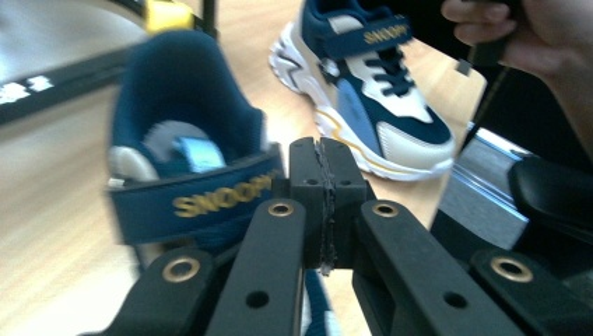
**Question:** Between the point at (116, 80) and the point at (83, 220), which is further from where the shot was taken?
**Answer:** The point at (116, 80)

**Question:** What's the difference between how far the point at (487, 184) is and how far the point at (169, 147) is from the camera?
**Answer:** 123.9 centimeters

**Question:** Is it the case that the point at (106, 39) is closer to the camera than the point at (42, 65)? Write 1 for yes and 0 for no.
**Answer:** 0

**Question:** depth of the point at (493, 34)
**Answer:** 24.2 centimeters

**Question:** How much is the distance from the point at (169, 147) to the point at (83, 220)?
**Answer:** 8.2 centimeters

